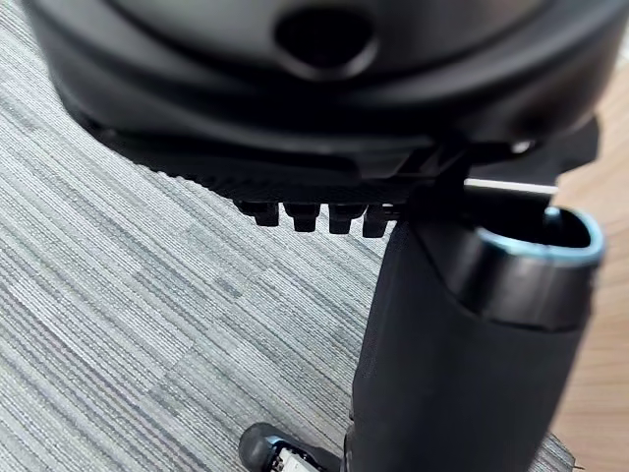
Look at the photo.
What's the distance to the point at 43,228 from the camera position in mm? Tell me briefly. Roughly 436 mm from the viewpoint.
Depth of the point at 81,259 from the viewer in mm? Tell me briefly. Depth: 433 mm.
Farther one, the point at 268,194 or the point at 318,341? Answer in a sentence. It would be the point at 318,341.
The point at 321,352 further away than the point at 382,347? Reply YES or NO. YES
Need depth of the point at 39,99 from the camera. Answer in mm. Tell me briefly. Approximately 502 mm.
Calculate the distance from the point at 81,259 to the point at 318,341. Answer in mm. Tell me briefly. Around 375 mm, point to point.
